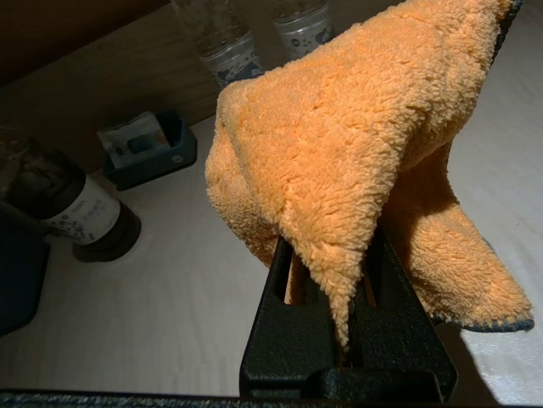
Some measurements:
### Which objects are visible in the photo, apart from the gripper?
Cloth, bottles, small container with a packet, tabletop

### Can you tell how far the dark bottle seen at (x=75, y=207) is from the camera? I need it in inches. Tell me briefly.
Around 14.5 inches.

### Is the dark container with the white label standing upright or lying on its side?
Standing upright

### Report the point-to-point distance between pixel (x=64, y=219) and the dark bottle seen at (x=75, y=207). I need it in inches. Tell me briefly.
They're about 0.6 inches apart.

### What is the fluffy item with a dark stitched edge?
It is an orange cloth.

